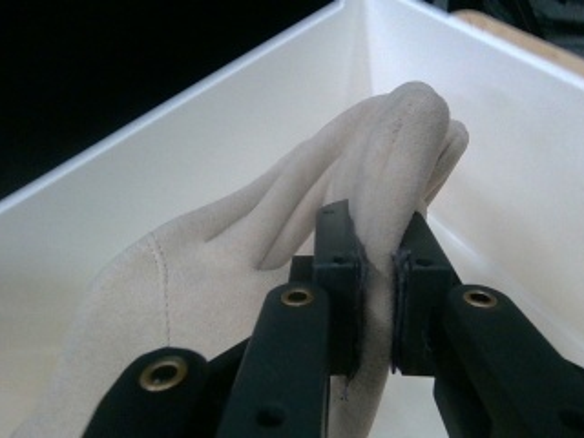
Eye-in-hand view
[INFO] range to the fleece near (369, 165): 3.8 inches
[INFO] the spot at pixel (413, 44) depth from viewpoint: 7.4 inches
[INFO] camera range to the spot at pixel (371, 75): 9.1 inches
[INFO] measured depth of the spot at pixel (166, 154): 7.6 inches
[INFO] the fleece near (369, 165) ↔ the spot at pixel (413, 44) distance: 4.8 inches
